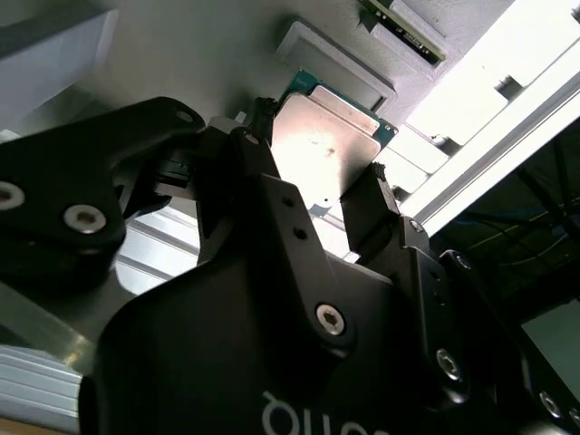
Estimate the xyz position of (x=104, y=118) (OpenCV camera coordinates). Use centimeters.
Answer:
(-4.6, -2.4, 8.9)

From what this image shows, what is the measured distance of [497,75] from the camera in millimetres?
178

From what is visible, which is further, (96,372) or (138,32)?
(138,32)

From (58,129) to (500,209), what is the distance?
136.9cm

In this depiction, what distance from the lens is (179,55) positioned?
0.553 feet

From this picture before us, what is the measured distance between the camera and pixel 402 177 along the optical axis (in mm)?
217

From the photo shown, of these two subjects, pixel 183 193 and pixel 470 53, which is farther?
pixel 470 53

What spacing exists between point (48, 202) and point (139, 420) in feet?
0.132

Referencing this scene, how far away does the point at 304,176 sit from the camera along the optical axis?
15.4 cm

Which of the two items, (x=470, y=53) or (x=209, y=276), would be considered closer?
(x=209, y=276)

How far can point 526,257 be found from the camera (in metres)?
1.370

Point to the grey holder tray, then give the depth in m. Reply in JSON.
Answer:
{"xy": [207, 46], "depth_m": 0.166}

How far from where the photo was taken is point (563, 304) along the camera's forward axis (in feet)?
3.374

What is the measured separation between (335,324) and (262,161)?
55 millimetres

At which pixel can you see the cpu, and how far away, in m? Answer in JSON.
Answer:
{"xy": [326, 149], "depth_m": 0.147}

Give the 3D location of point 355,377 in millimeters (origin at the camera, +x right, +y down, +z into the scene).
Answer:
(13, 31, 69)

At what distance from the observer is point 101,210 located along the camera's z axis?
67 millimetres

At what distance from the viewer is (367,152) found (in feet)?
0.484

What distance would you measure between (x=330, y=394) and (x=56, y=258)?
0.171 ft
